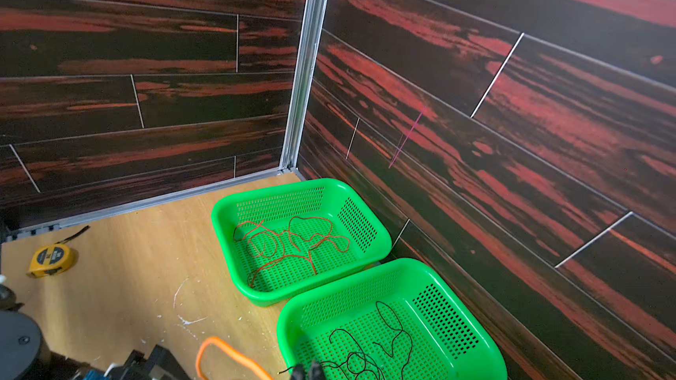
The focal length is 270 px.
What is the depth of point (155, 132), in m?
0.640
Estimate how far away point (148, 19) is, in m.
0.503
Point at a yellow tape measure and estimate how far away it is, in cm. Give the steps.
Location: (55, 257)
Edge pixels: (55, 243), (67, 269)
Size in the image = √((67 − 55)² + (269 − 243)²) = 29 px
True size ≈ 5.8 cm
Depth = focal length × true size ÷ size in the image = 270 × 5.8 ÷ 29 = 54.0 cm
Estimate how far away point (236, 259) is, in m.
0.609
